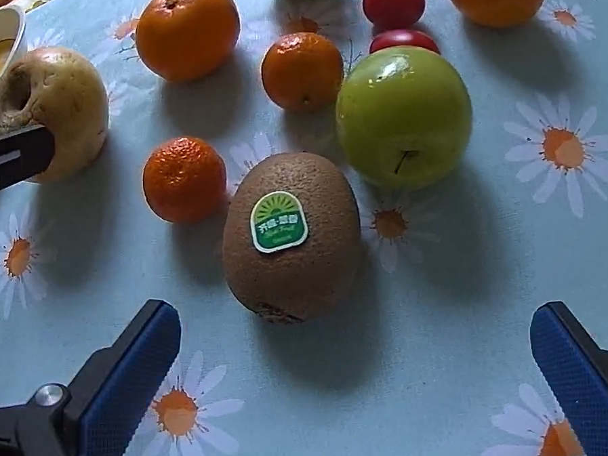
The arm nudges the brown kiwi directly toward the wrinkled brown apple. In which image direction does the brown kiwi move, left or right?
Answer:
left
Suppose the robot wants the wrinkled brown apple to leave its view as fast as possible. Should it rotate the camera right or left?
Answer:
right
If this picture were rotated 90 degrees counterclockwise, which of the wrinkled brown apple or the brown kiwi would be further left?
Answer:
the wrinkled brown apple
